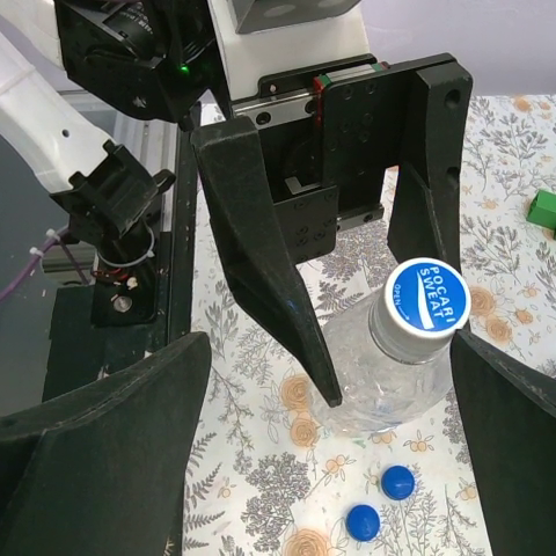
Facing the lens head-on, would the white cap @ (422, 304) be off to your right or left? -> left
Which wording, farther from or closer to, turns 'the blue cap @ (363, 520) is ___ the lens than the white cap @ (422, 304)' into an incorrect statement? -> closer to
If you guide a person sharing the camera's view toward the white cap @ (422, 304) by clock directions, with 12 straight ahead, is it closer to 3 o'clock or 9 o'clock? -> 3 o'clock
